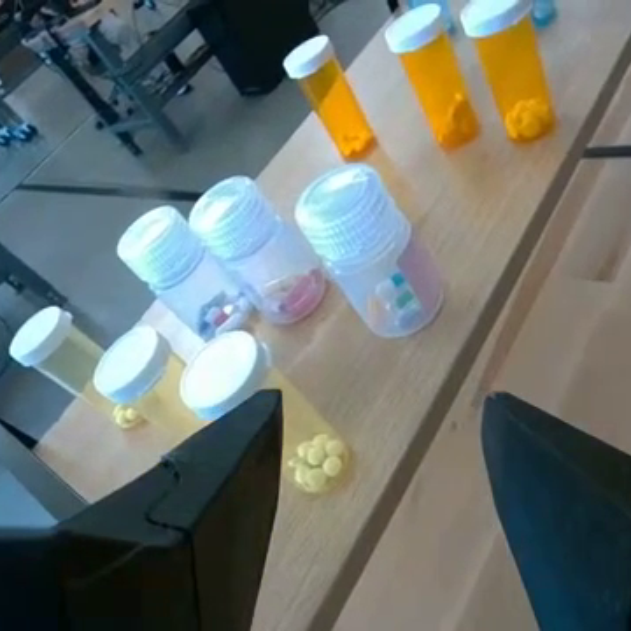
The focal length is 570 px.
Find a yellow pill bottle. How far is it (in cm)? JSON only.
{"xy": [516, 95], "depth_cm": 24.7}
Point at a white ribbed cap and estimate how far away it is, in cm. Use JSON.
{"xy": [160, 251], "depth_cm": 24.2}
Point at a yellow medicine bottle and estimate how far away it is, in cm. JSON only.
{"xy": [312, 67], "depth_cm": 28.6}
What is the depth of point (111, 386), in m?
0.177
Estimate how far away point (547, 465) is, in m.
0.081
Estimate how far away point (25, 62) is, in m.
3.923
